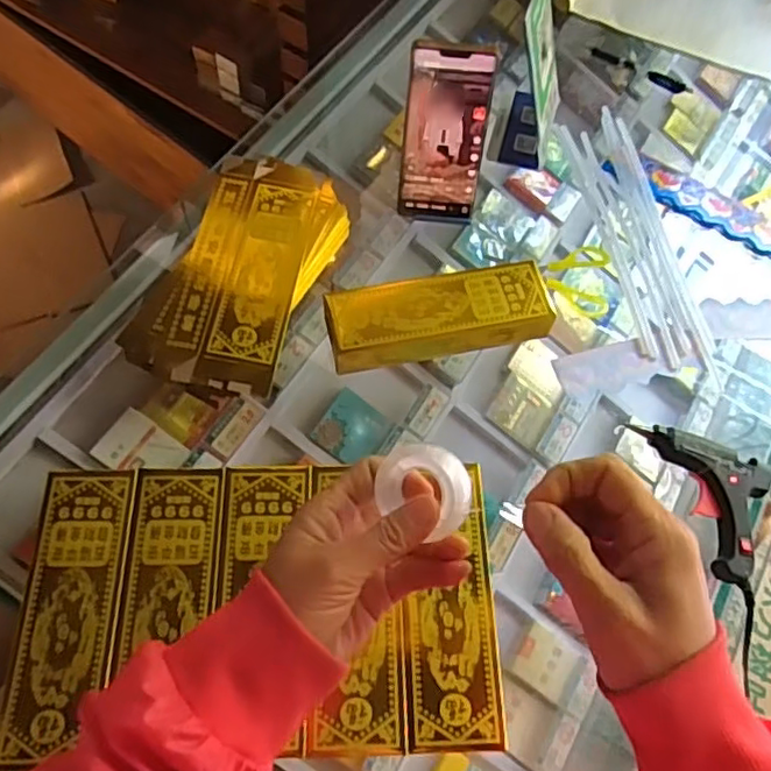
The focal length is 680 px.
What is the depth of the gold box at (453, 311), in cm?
61.1
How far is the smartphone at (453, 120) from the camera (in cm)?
62.5
